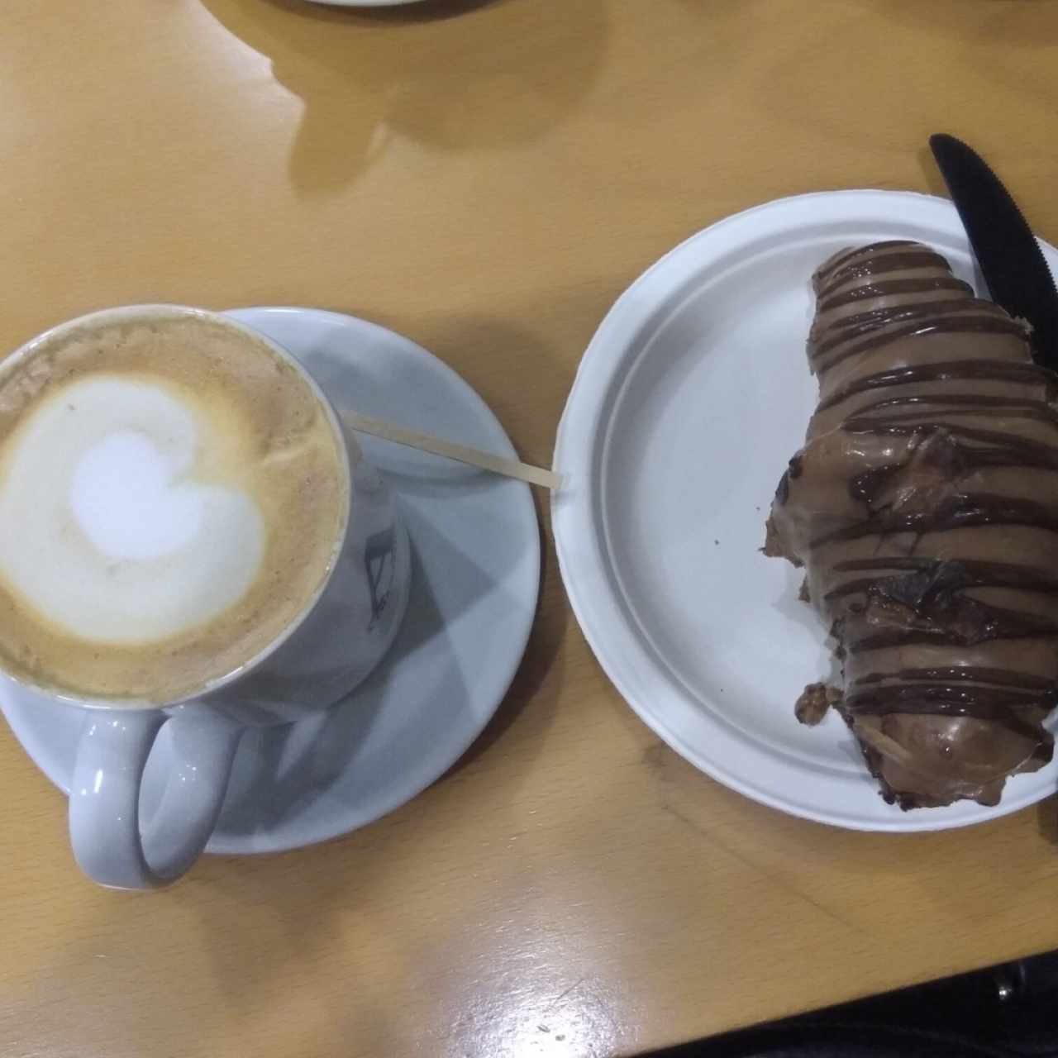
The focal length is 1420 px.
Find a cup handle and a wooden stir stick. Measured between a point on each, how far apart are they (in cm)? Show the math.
Cup handle: pixel (121, 794), depth ≈ 31.6 cm
Wooden stir stick: pixel (450, 450), depth ≈ 39.5 cm
Difference in the image plane ≈ 10.6 cm
Depth difference = 39.5 - 31.6 = 7.9 cm
Straight-line distance = sqrt(difference in the image plane^2 + depth difference^2) = sqrt(10.6^2 + 7.9^2) = 13.2 cm
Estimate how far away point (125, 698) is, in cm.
31.6
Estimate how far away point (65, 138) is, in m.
0.46
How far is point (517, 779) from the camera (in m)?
0.41
